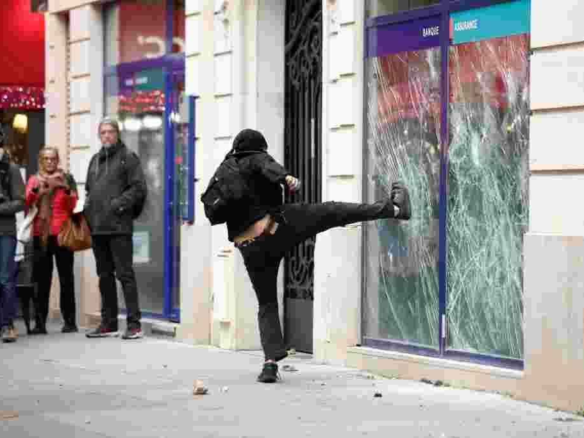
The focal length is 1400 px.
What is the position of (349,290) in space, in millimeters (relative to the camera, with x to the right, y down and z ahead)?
(471, 587, 11546)

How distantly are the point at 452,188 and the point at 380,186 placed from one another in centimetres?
103

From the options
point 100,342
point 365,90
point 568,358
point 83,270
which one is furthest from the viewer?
point 83,270

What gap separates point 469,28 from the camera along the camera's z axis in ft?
33.9

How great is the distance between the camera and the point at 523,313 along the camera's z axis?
9.71 meters

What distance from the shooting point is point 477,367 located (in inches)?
393

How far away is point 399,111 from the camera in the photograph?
36.7 ft

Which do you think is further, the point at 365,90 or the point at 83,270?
the point at 83,270

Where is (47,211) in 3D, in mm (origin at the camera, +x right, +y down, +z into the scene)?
(-2564, -74, 14663)

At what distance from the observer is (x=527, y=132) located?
972 centimetres

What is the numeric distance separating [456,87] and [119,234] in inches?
187

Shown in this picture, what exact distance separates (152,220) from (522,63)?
6592 mm

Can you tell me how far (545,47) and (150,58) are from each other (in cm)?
704

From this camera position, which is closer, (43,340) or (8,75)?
(43,340)

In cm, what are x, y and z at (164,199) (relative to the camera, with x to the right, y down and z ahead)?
(-137, -21, 1507)

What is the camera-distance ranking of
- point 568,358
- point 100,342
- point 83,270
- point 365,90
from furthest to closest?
point 83,270 > point 100,342 > point 365,90 > point 568,358

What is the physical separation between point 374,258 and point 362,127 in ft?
3.56

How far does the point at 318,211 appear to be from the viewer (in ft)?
33.4

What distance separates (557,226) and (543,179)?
339mm

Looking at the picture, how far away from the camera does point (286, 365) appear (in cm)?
1163

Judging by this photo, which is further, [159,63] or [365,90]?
[159,63]

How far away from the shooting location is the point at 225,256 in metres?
13.2

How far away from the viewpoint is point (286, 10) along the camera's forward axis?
13305 millimetres
